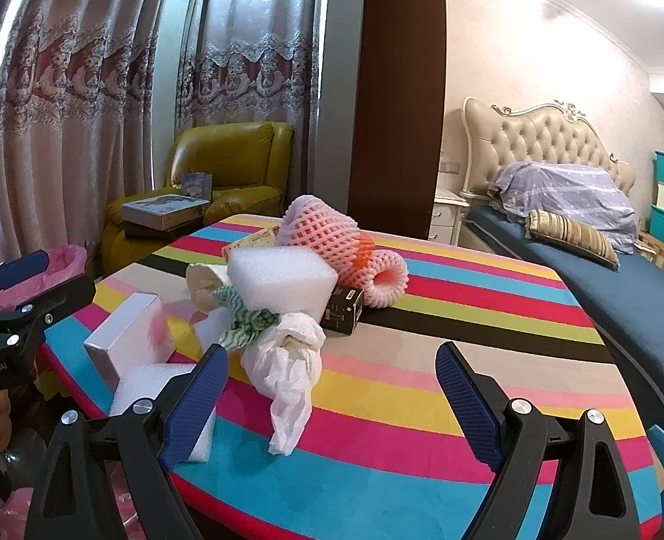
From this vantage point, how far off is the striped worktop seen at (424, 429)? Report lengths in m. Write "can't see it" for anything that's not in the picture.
roughly 0.20 m
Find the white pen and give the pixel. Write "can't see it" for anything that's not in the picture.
can't see it
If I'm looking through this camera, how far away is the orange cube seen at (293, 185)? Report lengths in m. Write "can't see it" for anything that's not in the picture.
can't see it
